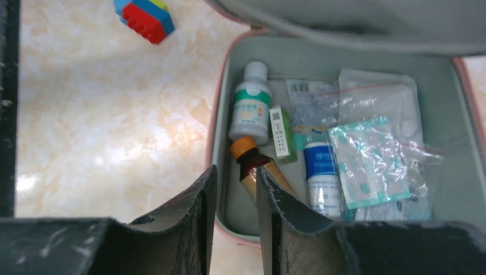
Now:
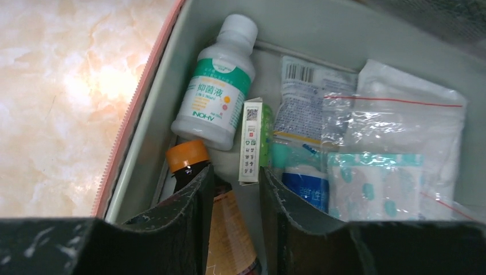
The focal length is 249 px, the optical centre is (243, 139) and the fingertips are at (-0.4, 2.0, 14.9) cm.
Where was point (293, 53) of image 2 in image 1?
[292, 77]
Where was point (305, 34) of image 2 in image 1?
[296, 63]
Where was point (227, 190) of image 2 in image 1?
[272, 162]
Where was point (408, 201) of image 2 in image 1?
[387, 145]
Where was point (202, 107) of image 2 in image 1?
[246, 117]
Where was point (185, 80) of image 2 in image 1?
[230, 105]
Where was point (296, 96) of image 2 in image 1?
[300, 102]
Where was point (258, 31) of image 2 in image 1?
[267, 68]
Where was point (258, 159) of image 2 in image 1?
[286, 141]
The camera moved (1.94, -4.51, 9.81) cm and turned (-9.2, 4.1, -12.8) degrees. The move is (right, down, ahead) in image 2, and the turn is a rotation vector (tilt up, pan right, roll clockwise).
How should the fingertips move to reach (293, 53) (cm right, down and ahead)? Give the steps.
In image 1: (292, 77)
Lens distortion: small
Corrected for the turn = (292, 77) rotated by (9.2, -4.1, 12.8) degrees = (293, 45)
Disparity in y = 45 − 53 = -8 px, too small to triangulate
Depth by eye ≈ 21.7 cm
Right of the camera = (x − centre x) × depth ÷ focal length = (293 − 243) × 21.7 ÷ 249 = 4.4 cm
Down from the camera = (y − centre y) × depth ÷ focal length = (53 − 139) × 21.7 ÷ 249 = -7.5 cm
Offset = (right, down, depth) − fingertips = (4.4, -7.5, 21.7) − (-0.4, 2.0, 14.9) = (4.8, -9.5, 6.8) cm
Between the fingers? no
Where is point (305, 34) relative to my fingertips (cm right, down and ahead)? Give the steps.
In image 1: (296, 63)
Lens distortion: small
Corrected for the turn = (296, 63) rotated by (9.2, -4.1, 12.8) degrees = (301, 31)
Disparity in x = 301 − 305 = -4 px, too small to triangulate
Depth by eye ≈ 19.7 cm
Right of the camera = (x − centre x) × depth ÷ focal length = (305 − 243) × 19.7 ÷ 249 = 4.9 cm
Down from the camera = (y − centre y) × depth ÷ focal length = (34 − 139) × 19.7 ÷ 249 = -8.3 cm
Offset = (right, down, depth) − fingertips = (4.9, -8.3, 19.7) − (-0.4, 2.0, 14.9) = (5.3, -10.3, 4.8) cm
Between the fingers? no
